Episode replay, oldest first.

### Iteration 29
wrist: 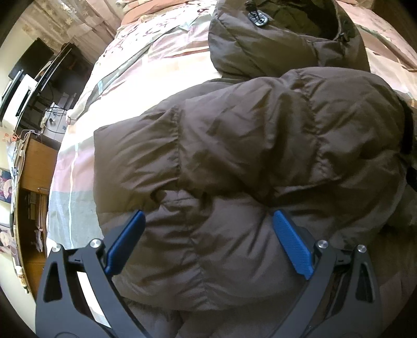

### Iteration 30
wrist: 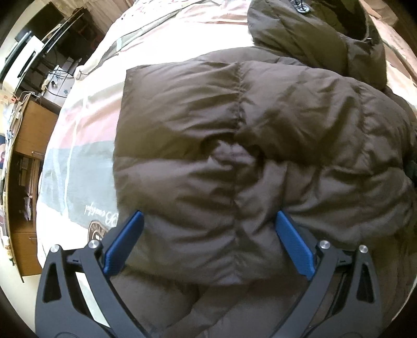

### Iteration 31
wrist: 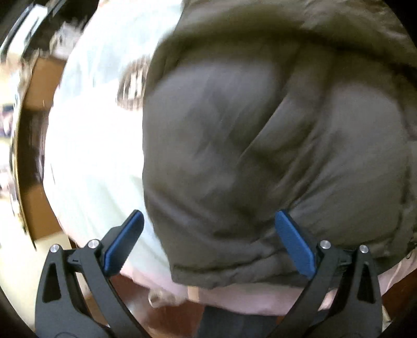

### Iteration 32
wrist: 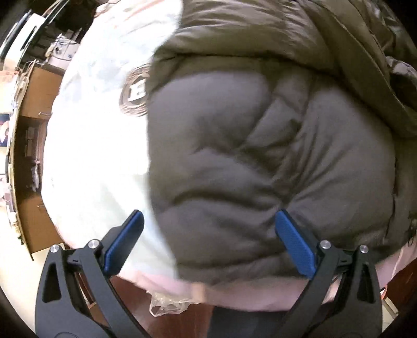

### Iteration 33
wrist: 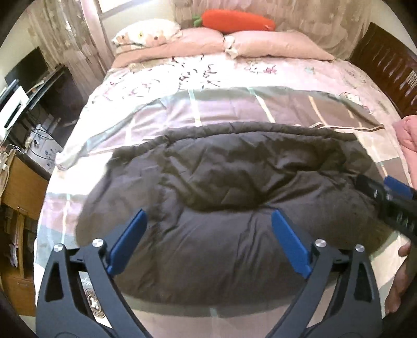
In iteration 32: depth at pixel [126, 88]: 21.2 cm.
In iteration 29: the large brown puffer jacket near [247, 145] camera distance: 11.5 cm.
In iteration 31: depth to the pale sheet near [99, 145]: 21.6 cm.
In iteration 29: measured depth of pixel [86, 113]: 34.2 cm.
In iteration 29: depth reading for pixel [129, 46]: 42.9 cm.
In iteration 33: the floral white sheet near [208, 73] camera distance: 57.5 cm.
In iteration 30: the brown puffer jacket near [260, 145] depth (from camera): 11.6 cm.
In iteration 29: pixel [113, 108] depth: 30.4 cm.
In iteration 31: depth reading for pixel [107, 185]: 21.5 cm.
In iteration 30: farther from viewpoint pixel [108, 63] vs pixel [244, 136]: Pixel [108, 63].
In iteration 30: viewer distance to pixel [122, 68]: 27.3 cm.
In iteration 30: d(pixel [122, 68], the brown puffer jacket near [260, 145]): 34.9 cm.
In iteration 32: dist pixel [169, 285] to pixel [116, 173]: 20.2 cm.
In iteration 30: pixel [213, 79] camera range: 12.0 cm.
